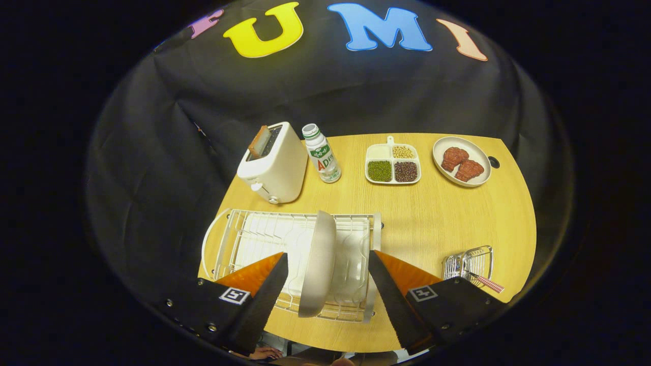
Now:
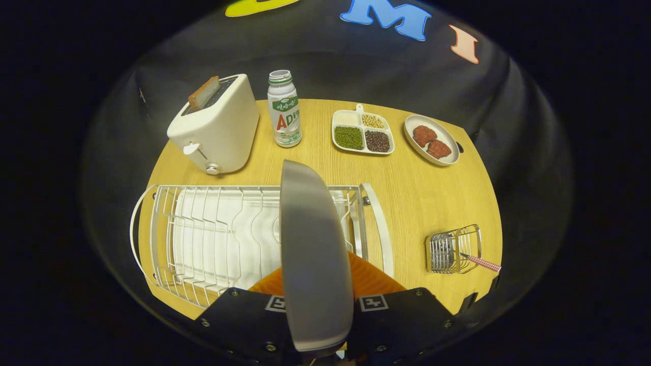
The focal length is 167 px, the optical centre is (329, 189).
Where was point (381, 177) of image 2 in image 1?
[407, 204]
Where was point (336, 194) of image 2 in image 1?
[364, 220]
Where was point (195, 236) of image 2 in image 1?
[256, 246]
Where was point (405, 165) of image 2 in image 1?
[432, 191]
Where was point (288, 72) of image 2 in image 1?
[315, 126]
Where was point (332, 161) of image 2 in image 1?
[365, 193]
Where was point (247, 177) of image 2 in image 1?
[300, 206]
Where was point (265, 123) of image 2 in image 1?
[314, 162]
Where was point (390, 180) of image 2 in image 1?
[415, 206]
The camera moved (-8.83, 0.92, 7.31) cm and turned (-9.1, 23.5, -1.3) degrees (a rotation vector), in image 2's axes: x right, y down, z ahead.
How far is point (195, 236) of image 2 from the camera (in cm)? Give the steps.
Match in image 1: (256, 246)
Lens distortion: too large to triangulate
Estimated depth ≈ 23.8 cm
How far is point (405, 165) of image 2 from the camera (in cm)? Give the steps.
Match in image 1: (432, 191)
Lens distortion: too large to triangulate
Estimated depth ≈ 37.0 cm
